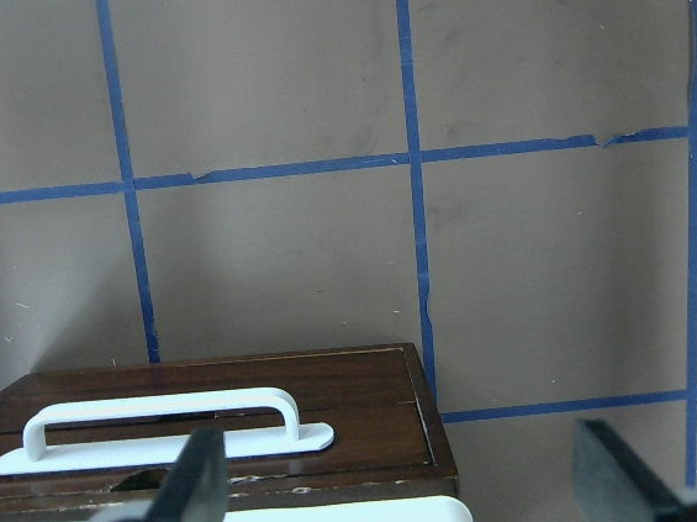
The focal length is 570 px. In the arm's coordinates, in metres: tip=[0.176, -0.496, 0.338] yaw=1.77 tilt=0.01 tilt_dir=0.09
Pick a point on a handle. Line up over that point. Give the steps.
Handle: at (278, 399)
Spot straight below the gripper: (368, 253)
Offset right in the image ≈ -0.059 m
Offset up in the image ≈ -0.063 m
Image right, in the arm's axes = (cos(yaw), sin(yaw)) = (cos(1.77), sin(1.77)) = (-0.198, 0.980)
Image up, in the arm's axes = (-sin(yaw), cos(yaw)) = (-0.980, -0.198)
Move = offset right × image right + offset up × image up = -0.059 × (-0.198, 0.980) + (-0.063) × (-0.980, -0.198) = (0.073, -0.045) m
Goal = tip + move = (0.176, -0.496) + (0.073, -0.045) = (0.249, -0.541) m
Length of the move = √(0.073² + (-0.045)²) = 0.086 m
Already lined up (within 0.02 m)? 0.086 ≥ 0.02, so no
